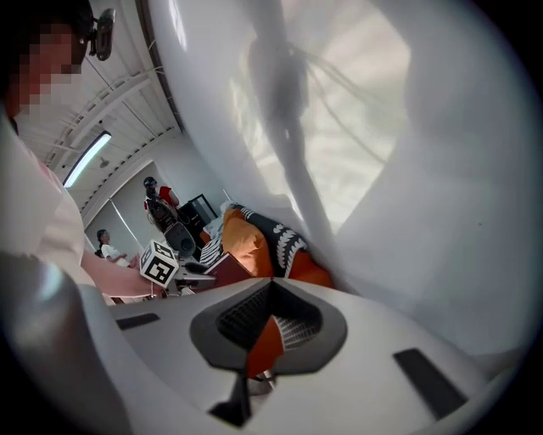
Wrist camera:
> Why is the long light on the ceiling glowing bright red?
The long ceiling light is actually glowing white, not red.
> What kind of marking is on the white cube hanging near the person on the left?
It has a blocky black-and-white pattern, like a printed square code.
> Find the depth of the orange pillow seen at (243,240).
42.5 centimetres
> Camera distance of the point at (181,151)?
245.3 centimetres
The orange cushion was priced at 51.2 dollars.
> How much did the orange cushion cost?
The orange cushion cost 51.2 dollars.
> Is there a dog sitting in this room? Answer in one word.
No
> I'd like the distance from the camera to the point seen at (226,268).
33.4 centimetres
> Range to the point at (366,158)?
11.5 centimetres
